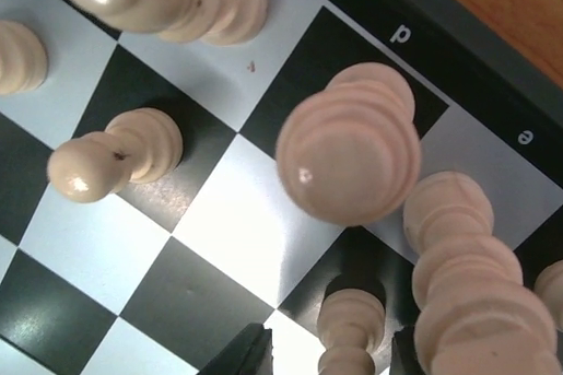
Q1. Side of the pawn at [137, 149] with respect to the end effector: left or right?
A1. left

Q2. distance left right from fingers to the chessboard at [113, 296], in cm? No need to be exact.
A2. left by 6

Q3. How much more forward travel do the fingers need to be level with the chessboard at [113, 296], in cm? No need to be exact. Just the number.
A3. 2

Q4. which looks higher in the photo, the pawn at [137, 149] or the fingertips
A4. the pawn at [137, 149]

